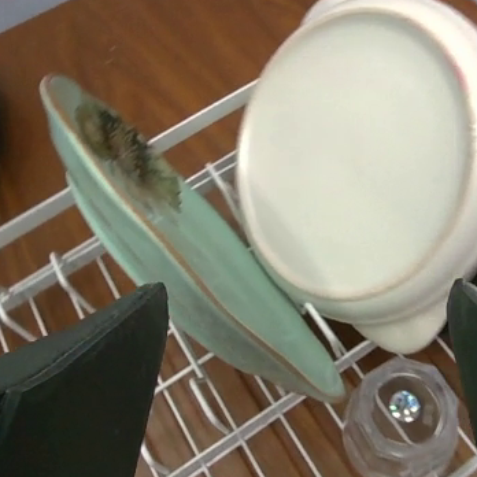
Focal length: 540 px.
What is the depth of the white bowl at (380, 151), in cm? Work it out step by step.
True size ≈ 17.2 cm
Edge pixels: (300, 299), (457, 12)
Size in the image = √((457 - 300)² + (299 - 12)²) = 327 px
Distance = focal length · true size / size in the image = 540 · 17.2 / 327 = 28.4 cm
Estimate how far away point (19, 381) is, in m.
0.08
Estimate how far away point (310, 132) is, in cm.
30.8
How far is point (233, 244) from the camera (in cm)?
32.6
